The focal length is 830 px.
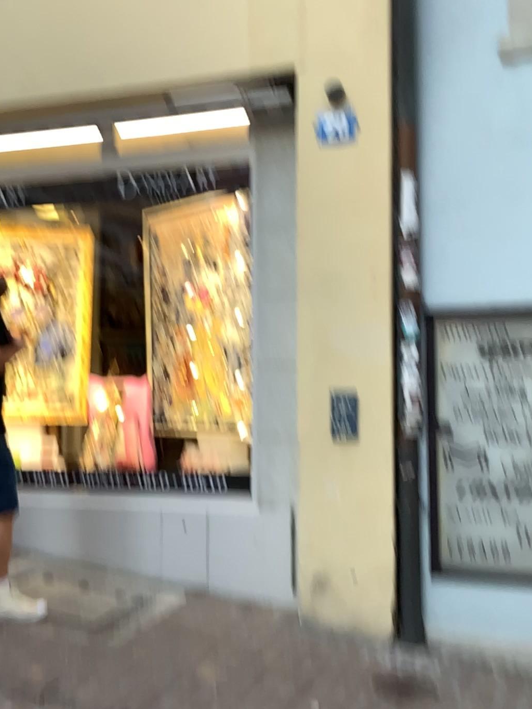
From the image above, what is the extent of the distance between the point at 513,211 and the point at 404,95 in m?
0.83

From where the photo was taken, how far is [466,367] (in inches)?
164

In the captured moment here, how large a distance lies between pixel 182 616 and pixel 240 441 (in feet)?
3.30

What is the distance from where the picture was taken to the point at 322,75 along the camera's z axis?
440cm

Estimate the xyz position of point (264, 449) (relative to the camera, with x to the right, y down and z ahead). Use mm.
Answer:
(-10, 532, 4674)

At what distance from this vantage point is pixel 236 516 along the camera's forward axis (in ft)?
15.3

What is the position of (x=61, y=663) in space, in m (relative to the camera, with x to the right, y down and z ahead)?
(-0.92, 1.39, 3.76)

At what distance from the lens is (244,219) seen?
476cm

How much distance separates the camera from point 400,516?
164 inches

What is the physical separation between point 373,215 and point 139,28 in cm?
178

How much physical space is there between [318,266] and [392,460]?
3.52 feet

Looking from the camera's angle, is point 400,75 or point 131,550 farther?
point 131,550

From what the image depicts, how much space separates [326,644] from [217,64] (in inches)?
125

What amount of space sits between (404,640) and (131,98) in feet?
10.7

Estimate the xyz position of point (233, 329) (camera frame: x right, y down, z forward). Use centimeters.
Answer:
(-19, -15, 485)

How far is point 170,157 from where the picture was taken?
4855mm

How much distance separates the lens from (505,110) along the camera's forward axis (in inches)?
165

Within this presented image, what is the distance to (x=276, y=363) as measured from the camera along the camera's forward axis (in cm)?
465

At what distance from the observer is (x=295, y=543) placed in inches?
173
